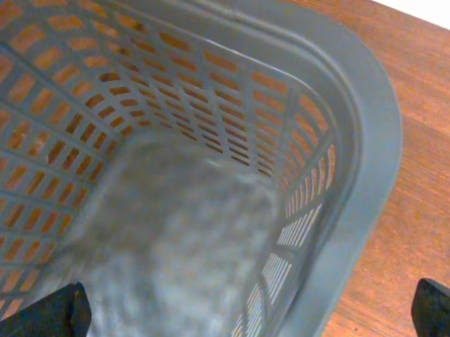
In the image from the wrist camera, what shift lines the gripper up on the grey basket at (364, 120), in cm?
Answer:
5.0 cm right, 3.3 cm up
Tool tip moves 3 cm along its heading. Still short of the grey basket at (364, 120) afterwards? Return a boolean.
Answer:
true
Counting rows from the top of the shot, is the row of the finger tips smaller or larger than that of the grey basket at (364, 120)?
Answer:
larger
